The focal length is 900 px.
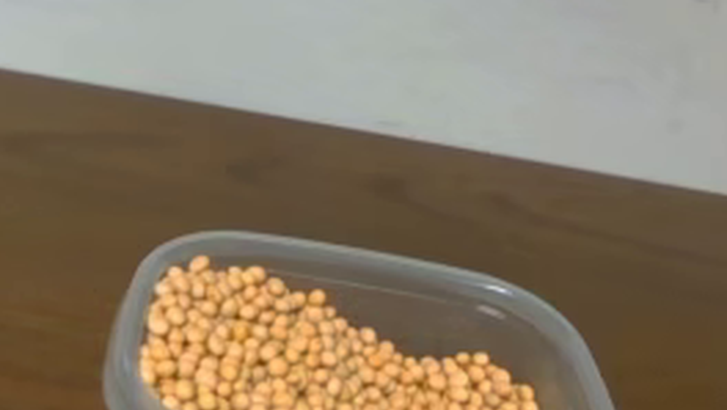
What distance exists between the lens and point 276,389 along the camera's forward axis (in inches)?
11.09

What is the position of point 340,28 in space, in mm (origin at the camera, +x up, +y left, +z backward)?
(115, 17, -596)

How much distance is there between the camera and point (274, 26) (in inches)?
23.25

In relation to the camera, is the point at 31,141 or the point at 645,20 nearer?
the point at 31,141

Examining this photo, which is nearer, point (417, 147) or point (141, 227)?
point (141, 227)

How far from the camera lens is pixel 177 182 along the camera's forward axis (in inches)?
19.88

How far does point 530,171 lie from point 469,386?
33.2 centimetres

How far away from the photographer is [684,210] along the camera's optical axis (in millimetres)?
632

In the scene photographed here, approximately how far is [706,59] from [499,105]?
0.137 metres

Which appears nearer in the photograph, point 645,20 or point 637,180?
point 645,20

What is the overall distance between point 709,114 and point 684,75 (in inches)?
1.41

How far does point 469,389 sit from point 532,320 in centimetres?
3.5

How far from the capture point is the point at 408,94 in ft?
2.039

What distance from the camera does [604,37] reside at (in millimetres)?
614

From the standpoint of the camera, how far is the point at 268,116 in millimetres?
613

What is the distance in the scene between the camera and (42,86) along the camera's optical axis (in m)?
0.576

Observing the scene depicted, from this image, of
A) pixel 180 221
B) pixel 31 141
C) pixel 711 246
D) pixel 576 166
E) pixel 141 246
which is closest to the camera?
pixel 141 246

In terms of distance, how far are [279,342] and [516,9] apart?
0.370m

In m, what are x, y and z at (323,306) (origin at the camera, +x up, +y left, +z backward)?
(-0.037, 0.015, -0.323)

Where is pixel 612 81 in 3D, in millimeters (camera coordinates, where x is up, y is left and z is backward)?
(82, -165, -629)

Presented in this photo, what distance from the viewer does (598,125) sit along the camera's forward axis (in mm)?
643

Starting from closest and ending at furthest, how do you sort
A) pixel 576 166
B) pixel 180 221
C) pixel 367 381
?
pixel 367 381, pixel 180 221, pixel 576 166

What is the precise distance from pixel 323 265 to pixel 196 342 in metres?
0.069
